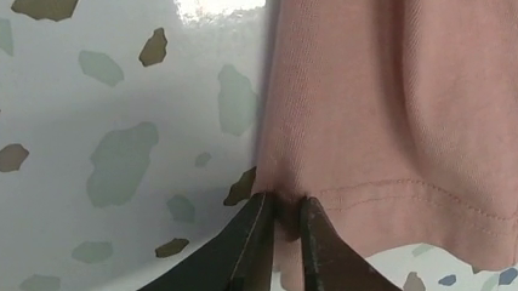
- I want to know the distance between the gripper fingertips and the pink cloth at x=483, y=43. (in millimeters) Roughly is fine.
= 80
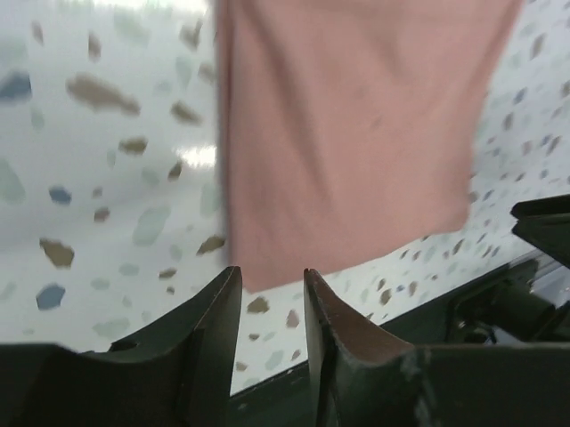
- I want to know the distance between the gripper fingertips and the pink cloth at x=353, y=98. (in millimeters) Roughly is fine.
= 144
